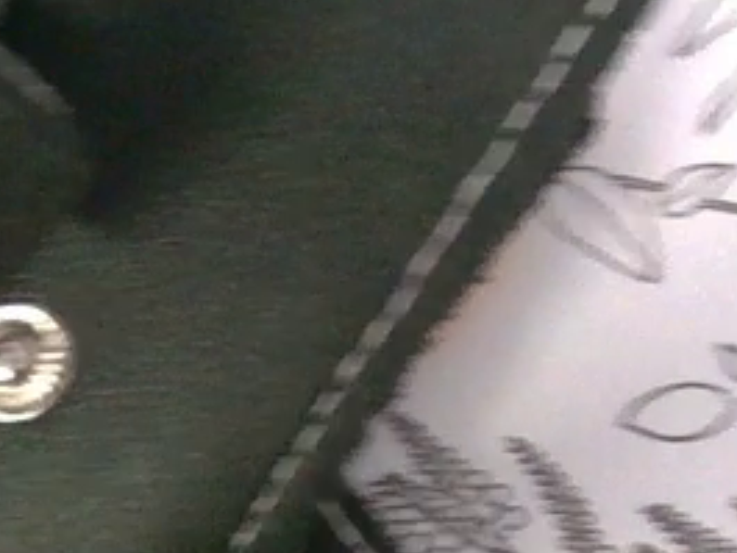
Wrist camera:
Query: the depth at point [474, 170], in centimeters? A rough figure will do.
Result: 8
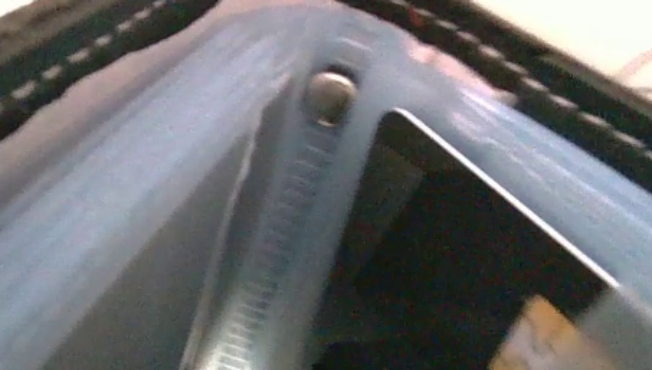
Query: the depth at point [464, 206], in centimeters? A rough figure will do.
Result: 7
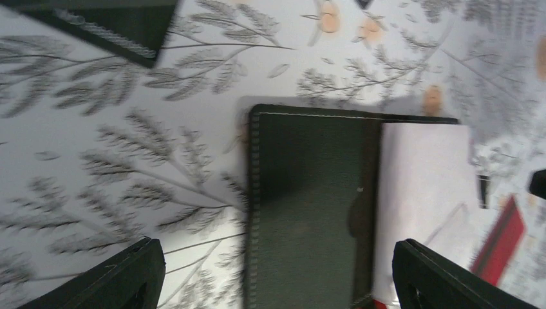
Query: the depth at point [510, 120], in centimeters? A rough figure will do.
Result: 23
